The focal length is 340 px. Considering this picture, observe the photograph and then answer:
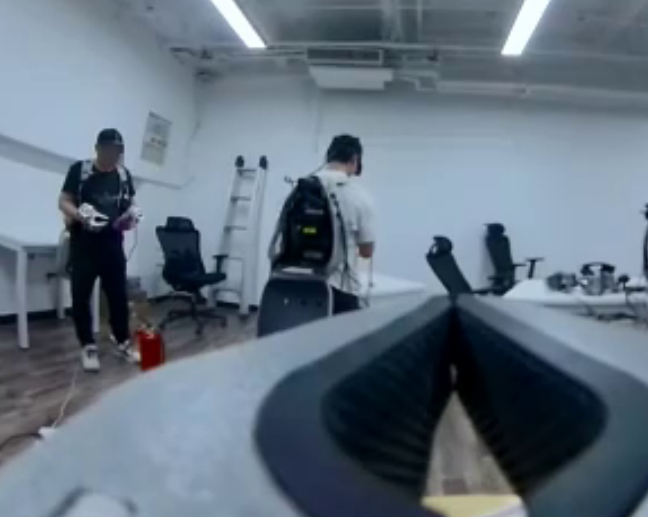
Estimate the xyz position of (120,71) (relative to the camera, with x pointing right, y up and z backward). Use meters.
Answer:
(-2.053, 1.569, -2.907)

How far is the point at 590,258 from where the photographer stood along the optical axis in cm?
308.8

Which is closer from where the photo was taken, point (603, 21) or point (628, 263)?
point (603, 21)

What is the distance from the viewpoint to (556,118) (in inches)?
117.98

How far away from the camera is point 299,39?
343.4cm

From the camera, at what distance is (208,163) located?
4.03 metres

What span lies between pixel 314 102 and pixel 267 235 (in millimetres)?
1572

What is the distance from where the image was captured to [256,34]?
2.58 meters

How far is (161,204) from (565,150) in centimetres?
461.2

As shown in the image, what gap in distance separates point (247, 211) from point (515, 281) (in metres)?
2.96

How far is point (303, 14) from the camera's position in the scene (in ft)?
9.69

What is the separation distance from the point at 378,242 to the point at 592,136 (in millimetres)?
2783

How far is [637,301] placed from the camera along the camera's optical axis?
1076 mm

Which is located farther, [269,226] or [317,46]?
[269,226]

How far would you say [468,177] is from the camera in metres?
3.33

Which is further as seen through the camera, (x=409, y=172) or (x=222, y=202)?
(x=222, y=202)

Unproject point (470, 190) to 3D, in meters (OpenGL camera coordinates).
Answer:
(1.523, 0.657, -3.337)

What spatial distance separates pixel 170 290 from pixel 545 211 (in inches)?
169.37

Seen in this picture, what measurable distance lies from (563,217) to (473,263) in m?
1.14

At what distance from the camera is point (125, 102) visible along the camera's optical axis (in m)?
3.09

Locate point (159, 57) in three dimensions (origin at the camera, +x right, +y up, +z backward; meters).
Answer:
(-1.899, 1.946, -3.264)
